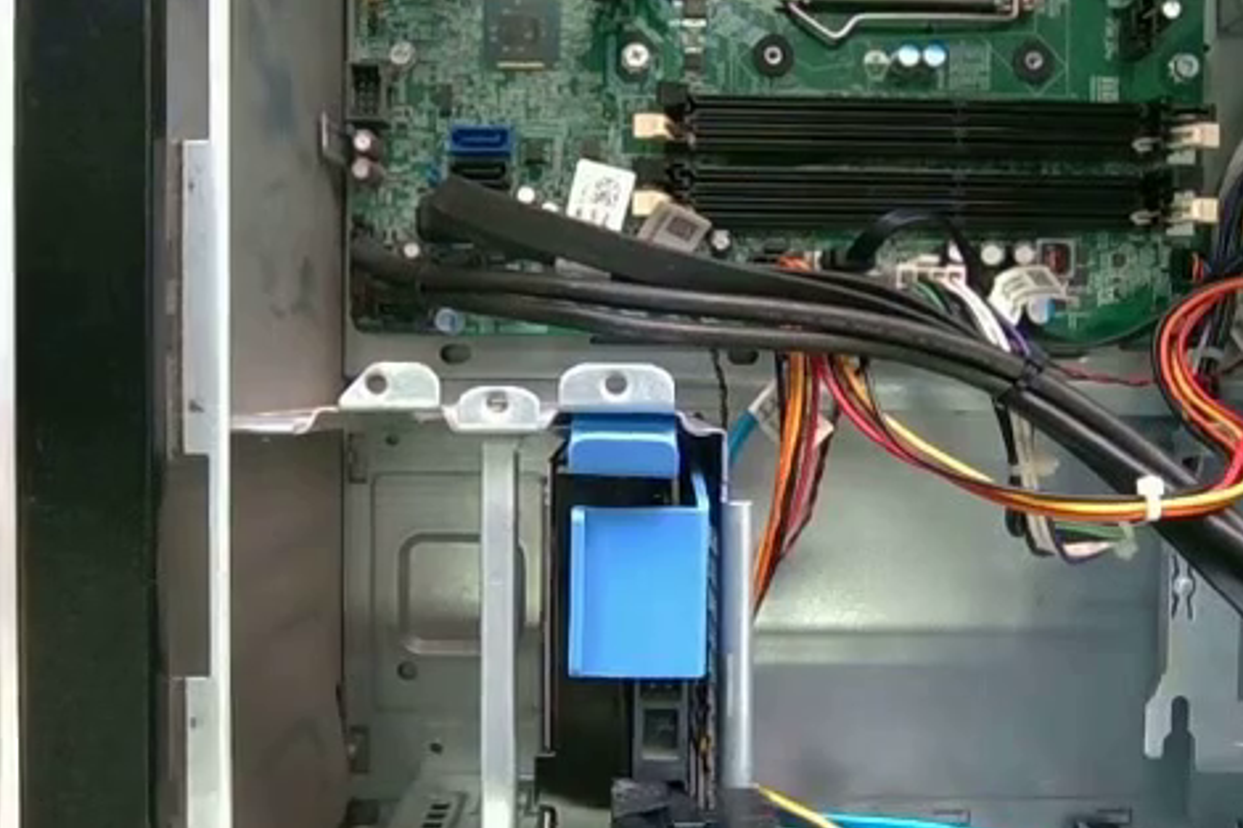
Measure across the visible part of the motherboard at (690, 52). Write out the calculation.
Actual size ≈ 24.5 cm
Edges: (350, 52), (1204, 52)
Size in pixels = 1204 - 350 = 854 px
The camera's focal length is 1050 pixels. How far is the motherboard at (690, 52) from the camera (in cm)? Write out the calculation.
Distance = focal length * actual size / size in pixels = 1050 * 24.5 / 854 = 30.1 cm
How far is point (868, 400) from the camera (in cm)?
24.0
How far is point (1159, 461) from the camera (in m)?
0.225
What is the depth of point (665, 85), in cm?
27.6
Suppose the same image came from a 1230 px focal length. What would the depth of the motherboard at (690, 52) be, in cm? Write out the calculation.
Distance = focal length * actual size / size in pixels = 1230 * 24.5 / 854 = 35.3 cm
